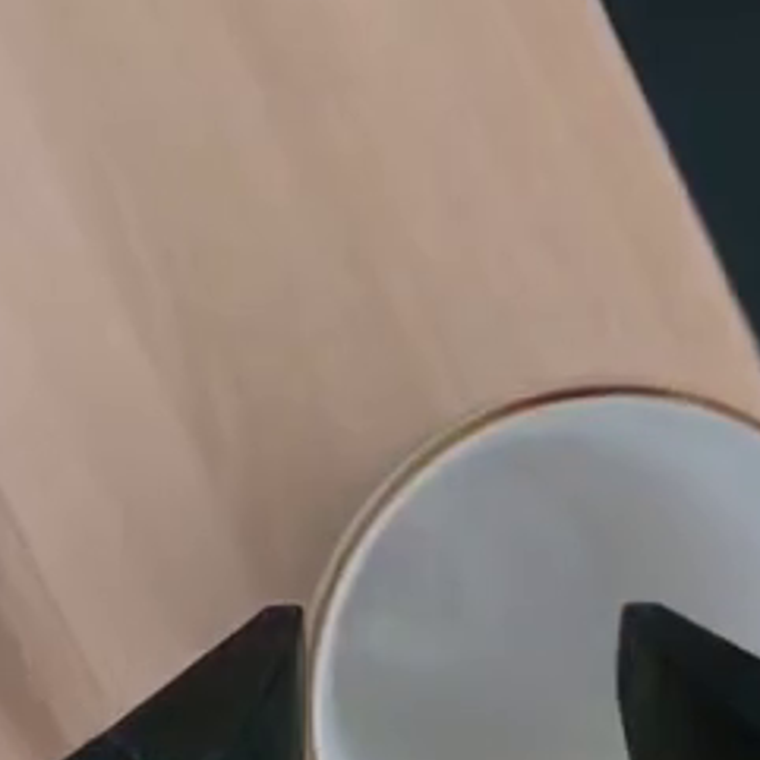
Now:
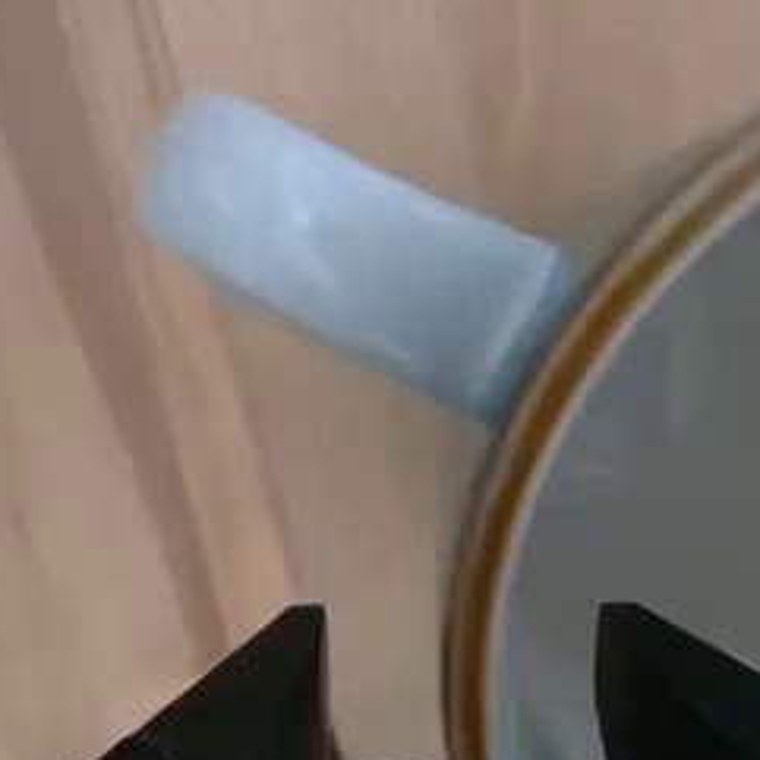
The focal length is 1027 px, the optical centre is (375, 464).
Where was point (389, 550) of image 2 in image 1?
out of view
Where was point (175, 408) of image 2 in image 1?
[50, 688]
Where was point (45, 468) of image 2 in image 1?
out of view
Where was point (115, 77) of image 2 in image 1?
out of view
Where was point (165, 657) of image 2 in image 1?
out of view
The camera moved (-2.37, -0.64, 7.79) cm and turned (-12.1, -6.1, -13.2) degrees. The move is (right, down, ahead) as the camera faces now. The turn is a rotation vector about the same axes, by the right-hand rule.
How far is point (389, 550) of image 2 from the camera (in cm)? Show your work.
In image 1: out of view, so can't triangulate
Estimated depth: about 34.6 cm
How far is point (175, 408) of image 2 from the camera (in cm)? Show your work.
In image 1: (50, 688)
Lens distortion: small
Corrected for the turn = (50, 688) rotated by (12.1, 6.1, 13.2) degrees = (154, 402)
Disparity in x = 154 - 175 = -21 px
Pixels from centre = 154 - 375 = -221 px
Depth = (focal length * move right - pixels from centre * move ahead) / disparity = (1027 * (-2.37) - (-221) * 7.79) / (-21) = (-2433.99 - (-1721.59)) / (-21) = -712.4 / (-21) = 33.9 cm
